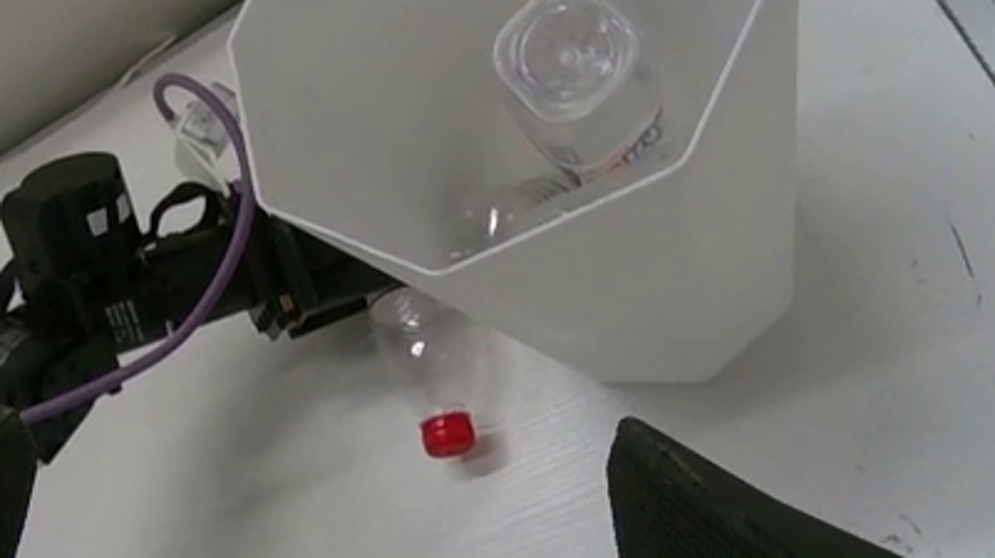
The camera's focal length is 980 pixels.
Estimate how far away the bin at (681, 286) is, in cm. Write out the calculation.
True size ≈ 21.8 cm
Opposite edges: (234, 68), (795, 68)
Apparent size = 795 - 234 = 561 px
Distance from the camera = focal length × true size / apparent size = 980 × 21.8 / 561 = 38.1 cm
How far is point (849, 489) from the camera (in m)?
0.502
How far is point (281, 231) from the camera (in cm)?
57.0
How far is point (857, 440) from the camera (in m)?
0.507
